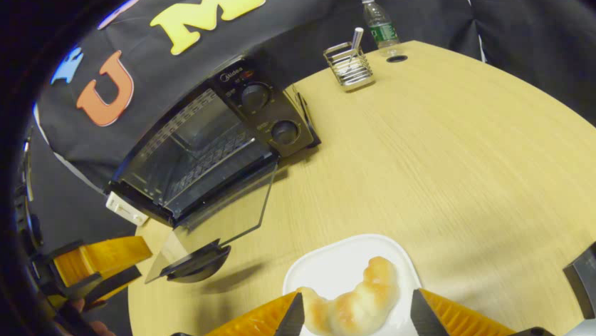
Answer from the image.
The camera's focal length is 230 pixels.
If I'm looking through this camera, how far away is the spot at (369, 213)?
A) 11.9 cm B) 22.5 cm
B)
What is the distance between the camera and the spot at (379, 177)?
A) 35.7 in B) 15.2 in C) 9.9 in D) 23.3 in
C)
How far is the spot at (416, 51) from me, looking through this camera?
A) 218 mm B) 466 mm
B)
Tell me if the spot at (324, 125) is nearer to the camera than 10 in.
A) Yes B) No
B)
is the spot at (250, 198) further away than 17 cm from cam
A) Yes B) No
A)
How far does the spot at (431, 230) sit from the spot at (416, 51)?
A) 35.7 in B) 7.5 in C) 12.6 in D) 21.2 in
D)
